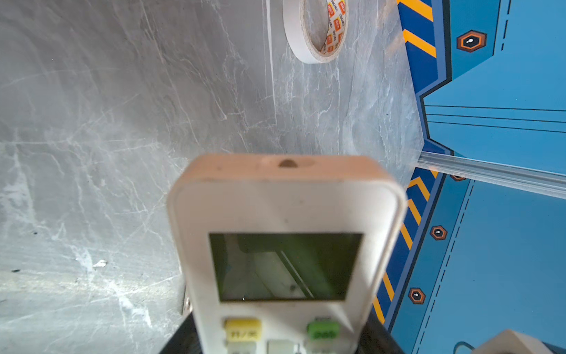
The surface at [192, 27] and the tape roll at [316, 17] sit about 6.4 inches from each other.
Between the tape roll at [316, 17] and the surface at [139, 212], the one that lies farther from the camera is the tape roll at [316, 17].
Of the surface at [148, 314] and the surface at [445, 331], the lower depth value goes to the surface at [148, 314].
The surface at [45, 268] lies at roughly 6.2 inches from the camera.
